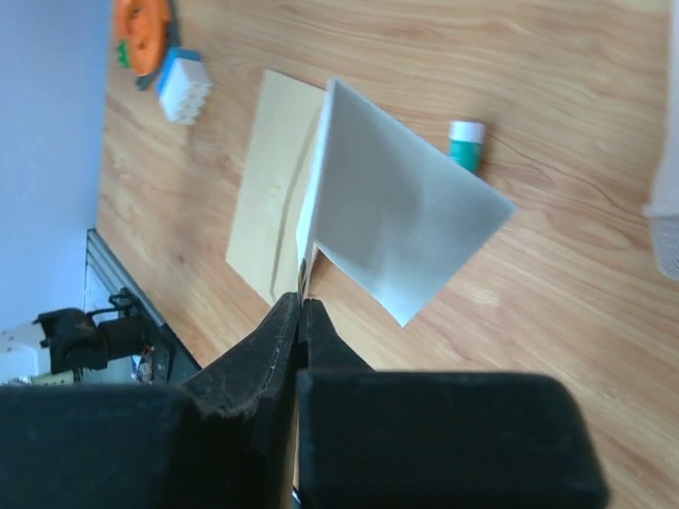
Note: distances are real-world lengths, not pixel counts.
spatial distance point (171, 334) to point (482, 285) = 504 millimeters
viewer distance to point (482, 285) = 307 millimeters
farther one between point (212, 112) and point (171, 334) = Point (171, 334)
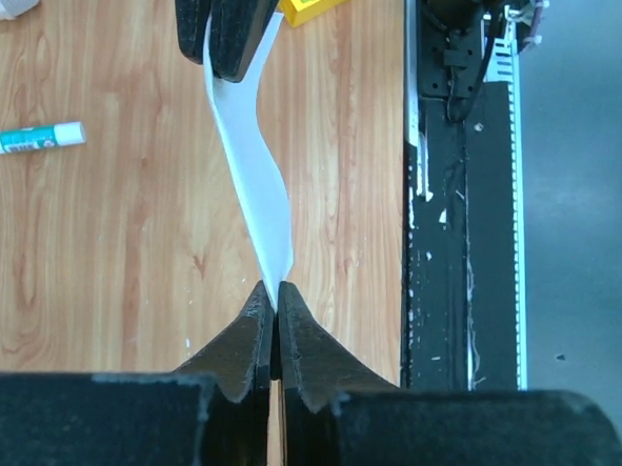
spatial distance point (57, 156) to point (561, 185) = 524 millimeters
viewer distance to point (57, 156) = 412 millimeters
farther one between point (144, 278) and point (561, 185) = Point (561, 185)
